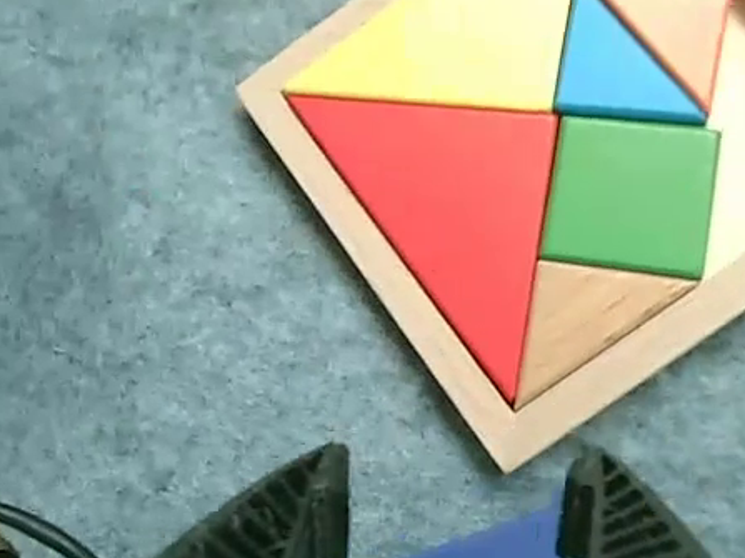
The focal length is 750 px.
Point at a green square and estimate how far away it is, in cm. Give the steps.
Pixel: (629, 197)
Opposite edges: (551, 183), (710, 205)
Size in pixels = √((710 - 551)² + (205 - 183)²) = 161 px
Physical size ≈ 3.4 cm
Distance = focal length × physical size / size in pixels = 750 × 3.4 / 161 = 15.8 cm
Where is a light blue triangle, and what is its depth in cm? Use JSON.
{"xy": [612, 75], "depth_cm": 17.2}
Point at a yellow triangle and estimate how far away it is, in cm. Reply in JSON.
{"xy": [479, 25], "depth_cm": 18.0}
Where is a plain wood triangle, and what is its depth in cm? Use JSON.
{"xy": [587, 317], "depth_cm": 16.4}
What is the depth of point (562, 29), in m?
0.176
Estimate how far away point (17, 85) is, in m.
0.217
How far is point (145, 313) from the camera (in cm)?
19.5
